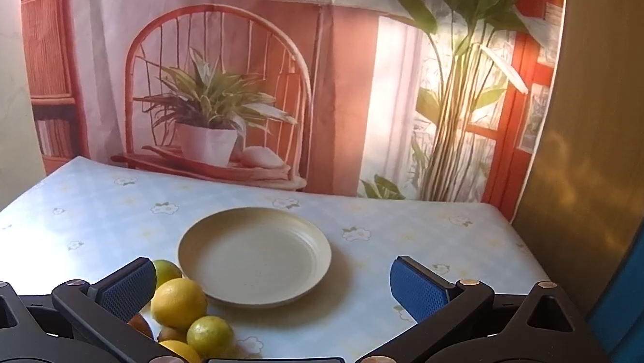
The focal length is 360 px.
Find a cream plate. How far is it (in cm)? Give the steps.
Location: (248, 256)
Endpoints: (178, 257), (330, 257)
Size in pixels = 330 - 178 = 152 px
Actual size: about 19.1 cm
Distance = focal length * actual size / size in pixels = 360 * 19.1 / 152 = 45.2 cm
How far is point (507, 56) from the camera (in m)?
0.56
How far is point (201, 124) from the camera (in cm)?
73.5
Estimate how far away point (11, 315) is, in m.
0.06
